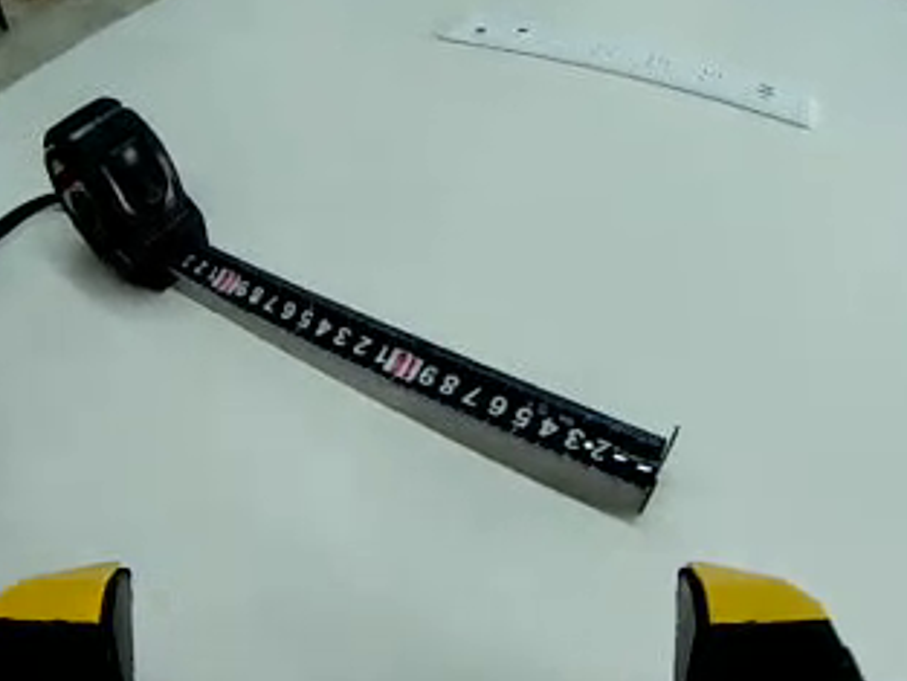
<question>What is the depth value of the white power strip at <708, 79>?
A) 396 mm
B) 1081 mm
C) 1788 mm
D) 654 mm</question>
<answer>A</answer>
